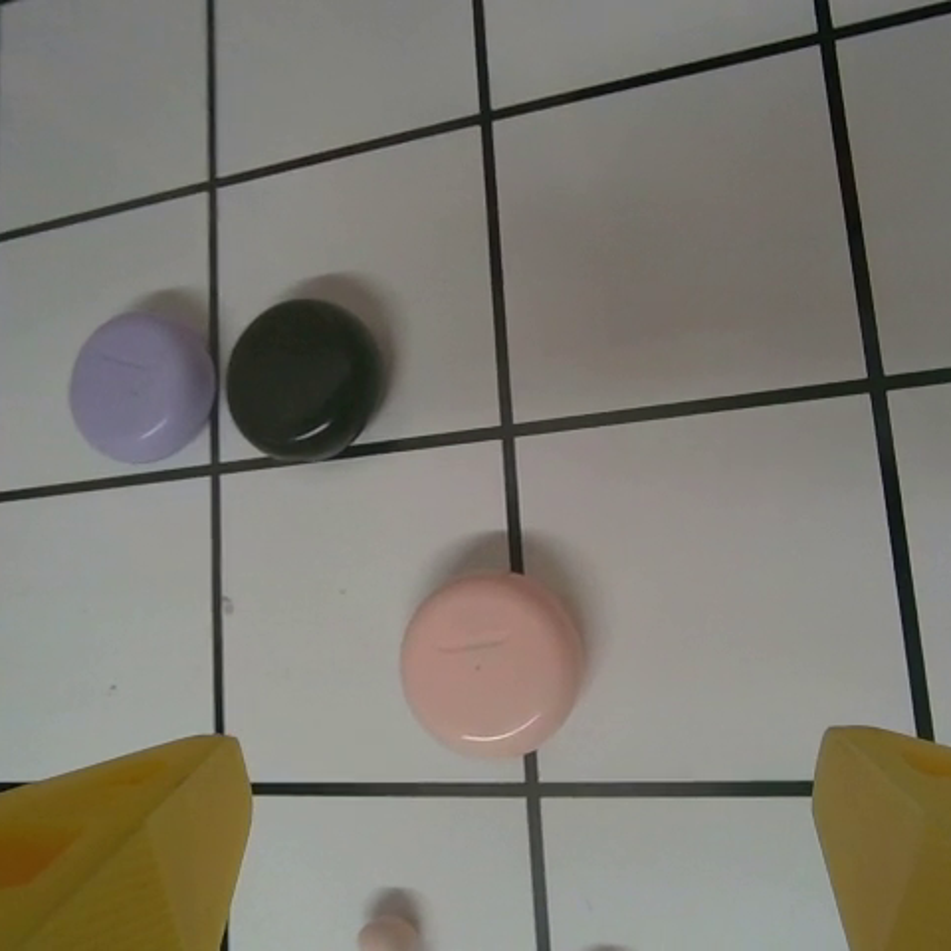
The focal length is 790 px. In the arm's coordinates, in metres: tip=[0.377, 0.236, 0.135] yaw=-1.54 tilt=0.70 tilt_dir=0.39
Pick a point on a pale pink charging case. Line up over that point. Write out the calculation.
Pale pink charging case: at (494, 648)
Going straight down, the gripper lands at: (660, 690)
Gap right in the picture: about -0.039 m
Gap up in the picture: about 0.012 m
Picture right, in the arm's axes = (cos(yaw), sin(yaw)) = (cos(-1.54), sin(-1.54)) = (0.031, -1.000)
Picture up, in the arm's axes = (-sin(yaw), cos(yaw)) = (1.000, 0.031)
Move = gap right * picture right + gap up * picture up = -0.039 * (0.031, -1.000) + 0.012 * (1.000, 0.031) = (0.011, 0.039) m
Goal = tip + move = (0.377, 0.236) + (0.011, 0.039) = (0.388, 0.275) m
Distance to move = sqrt(0.011^2 + 0.039^2) = 0.041 m
Lined up before the move (within 0.02 m)? 0.041 >= 0.02, so no
